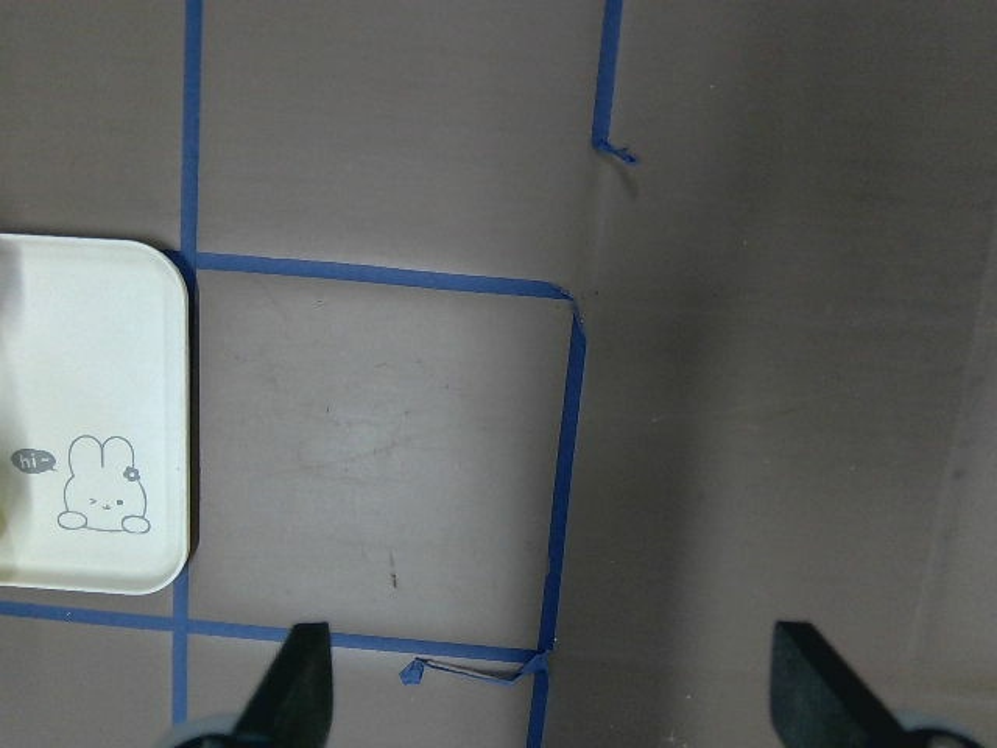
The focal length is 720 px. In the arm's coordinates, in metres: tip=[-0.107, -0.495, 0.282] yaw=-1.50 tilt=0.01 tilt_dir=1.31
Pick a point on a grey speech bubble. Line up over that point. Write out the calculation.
Grey speech bubble: at (28, 460)
Where the gripper would land: (530, 418)
Gap right in the picture ≈ -0.317 m
Gap up in the picture ≈ -0.021 m
Picture right, in the arm's axes = (cos(yaw), sin(yaw)) = (cos(-1.50), sin(-1.50)) = (0.071, -0.997)
Picture up, in the arm's axes = (-sin(yaw), cos(yaw)) = (0.997, 0.071)
Move = gap right · picture right + gap up · picture up = -0.317 · (0.071, -0.997) + (-0.021) · (0.997, 0.071) = (-0.043, 0.315) m
New position = tip + move = (-0.107, -0.495) + (-0.043, 0.315) = (-0.150, -0.180) m
Length of the move = √((-0.043)² + 0.315²) = 0.318 m
Lined up before moving (within 0.02 m)? 0.318 ≥ 0.02, so no
